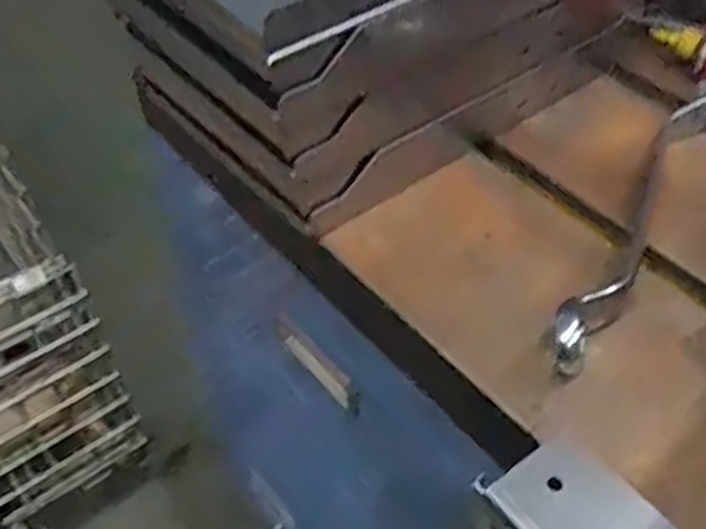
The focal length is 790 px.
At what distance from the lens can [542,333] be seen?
0.46m

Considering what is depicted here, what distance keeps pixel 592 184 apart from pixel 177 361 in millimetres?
739

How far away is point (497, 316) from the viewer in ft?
1.54

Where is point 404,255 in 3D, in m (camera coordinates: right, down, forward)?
(0.033, -0.006, 0.508)

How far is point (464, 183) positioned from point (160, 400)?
2.427ft

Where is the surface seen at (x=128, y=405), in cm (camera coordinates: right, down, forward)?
(-31.1, 19.7, 111.6)

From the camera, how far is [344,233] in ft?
1.72

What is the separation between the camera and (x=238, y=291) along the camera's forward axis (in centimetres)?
110.6

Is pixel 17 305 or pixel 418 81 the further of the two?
pixel 17 305

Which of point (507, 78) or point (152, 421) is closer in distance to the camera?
point (507, 78)

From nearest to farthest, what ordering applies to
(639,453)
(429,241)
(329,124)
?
(639,453) → (329,124) → (429,241)

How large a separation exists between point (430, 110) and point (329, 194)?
87 millimetres

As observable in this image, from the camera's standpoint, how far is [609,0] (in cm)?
56.4

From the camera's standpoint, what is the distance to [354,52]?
0.44 m

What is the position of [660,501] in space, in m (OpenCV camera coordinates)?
(0.152, 0.117, 0.386)

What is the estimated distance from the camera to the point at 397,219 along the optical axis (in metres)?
0.53

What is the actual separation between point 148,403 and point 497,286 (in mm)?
769

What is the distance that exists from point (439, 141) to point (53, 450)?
31.07 inches

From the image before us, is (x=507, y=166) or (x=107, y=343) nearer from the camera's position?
(x=507, y=166)

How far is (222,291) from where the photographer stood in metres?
1.09

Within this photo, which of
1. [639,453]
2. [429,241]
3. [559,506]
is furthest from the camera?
[429,241]

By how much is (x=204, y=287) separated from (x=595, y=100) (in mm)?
637

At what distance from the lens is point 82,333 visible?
990 mm
